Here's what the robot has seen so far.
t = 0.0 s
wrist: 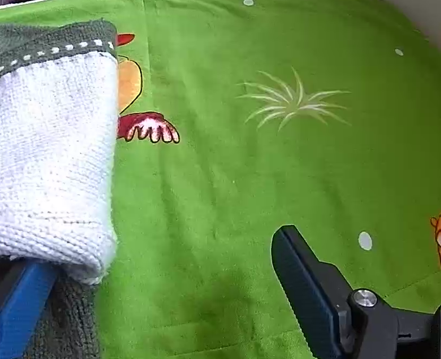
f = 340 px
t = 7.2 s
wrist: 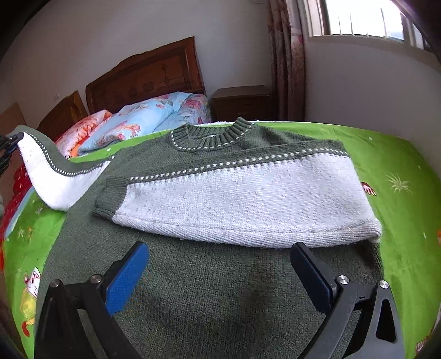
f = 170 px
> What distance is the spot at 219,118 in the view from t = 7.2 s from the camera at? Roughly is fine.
135 centimetres
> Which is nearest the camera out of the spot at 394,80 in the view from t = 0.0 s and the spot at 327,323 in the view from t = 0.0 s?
the spot at 327,323 in the view from t = 0.0 s
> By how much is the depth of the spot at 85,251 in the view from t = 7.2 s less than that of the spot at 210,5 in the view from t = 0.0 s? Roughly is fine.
11 centimetres
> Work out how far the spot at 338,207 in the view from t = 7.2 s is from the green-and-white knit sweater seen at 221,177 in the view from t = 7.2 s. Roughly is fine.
13 centimetres
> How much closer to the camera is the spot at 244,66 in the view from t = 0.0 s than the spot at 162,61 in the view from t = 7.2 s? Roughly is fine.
96 centimetres
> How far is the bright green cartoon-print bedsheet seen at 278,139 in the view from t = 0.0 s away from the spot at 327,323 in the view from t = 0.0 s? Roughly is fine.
12 centimetres
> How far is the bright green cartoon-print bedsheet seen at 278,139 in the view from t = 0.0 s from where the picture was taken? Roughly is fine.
18 centimetres
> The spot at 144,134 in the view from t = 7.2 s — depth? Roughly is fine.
82 centimetres
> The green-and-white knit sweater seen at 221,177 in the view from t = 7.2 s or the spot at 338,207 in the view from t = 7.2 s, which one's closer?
the spot at 338,207 in the view from t = 7.2 s
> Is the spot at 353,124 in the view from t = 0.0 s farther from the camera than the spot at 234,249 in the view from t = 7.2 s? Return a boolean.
true
